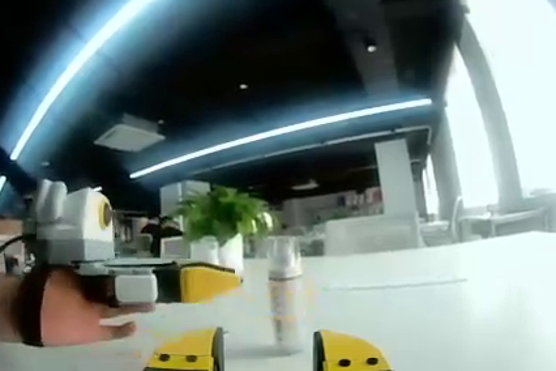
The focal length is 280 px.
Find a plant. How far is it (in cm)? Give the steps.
Pixel: (221, 213)
Opposite edges: (184, 226), (264, 201)
Size in the image = √((264 − 184)² + (226 − 201)²) = 84 px
True size ≈ 30.4 cm
Distance from the camera = focal length × true size ÷ size in the image = 280 × 30.4 ÷ 84 = 101.3 cm
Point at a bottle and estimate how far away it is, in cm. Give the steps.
Pixel: (285, 256)
Opposite edges: (271, 296), (303, 293)
Size in the image = √((303 − 271)² + (296 − 293)²) = 32 px
True size ≈ 3.2 cm
Distance from the camera = focal length × true size ÷ size in the image = 280 × 3.2 ÷ 32 = 28.0 cm
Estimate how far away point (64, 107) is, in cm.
270.2
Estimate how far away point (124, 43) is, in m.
2.093
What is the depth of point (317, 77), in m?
3.070
